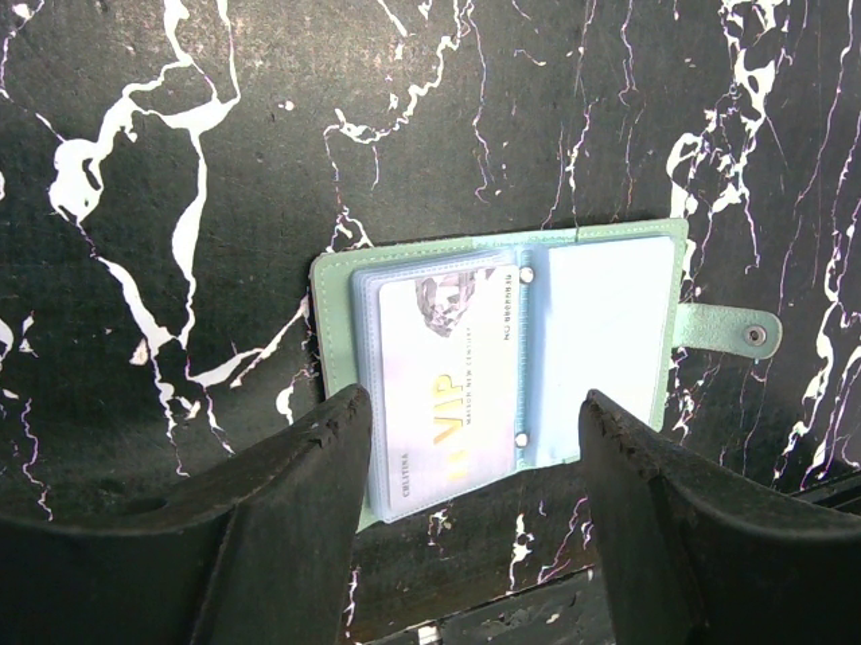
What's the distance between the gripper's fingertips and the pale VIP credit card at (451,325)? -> That's about 0.053 meters.
